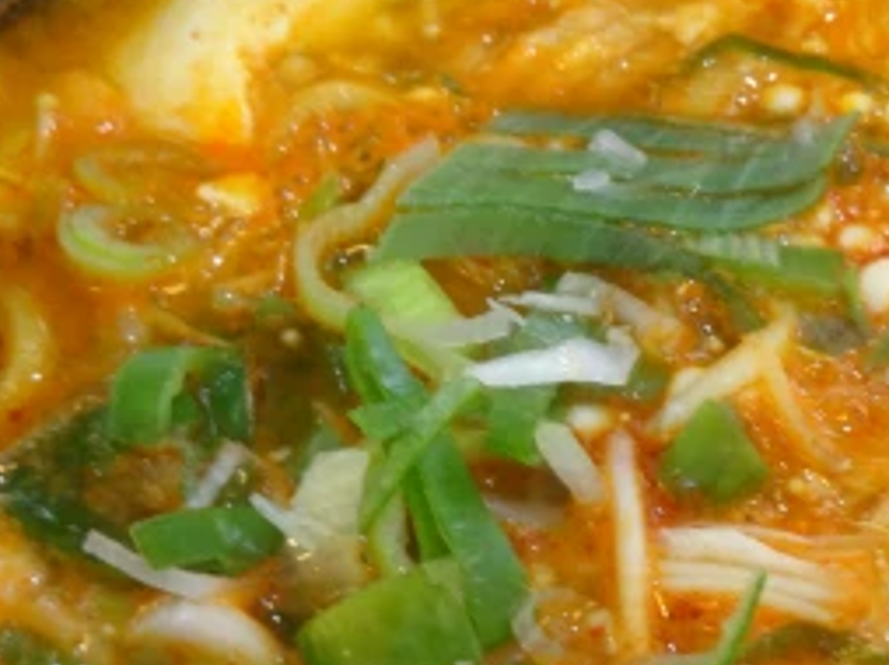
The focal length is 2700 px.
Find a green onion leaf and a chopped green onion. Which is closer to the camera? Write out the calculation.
Green onion leaf: at (442, 491), depth: about 23.5 cm
Chopped green onion: at (617, 246), depth: about 26.3 cm
Depths: 23.5 < 26.3
Closer to the camera: green onion leaf
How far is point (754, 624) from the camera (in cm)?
23.3
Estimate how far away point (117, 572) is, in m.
0.239
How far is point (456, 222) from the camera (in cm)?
26.2
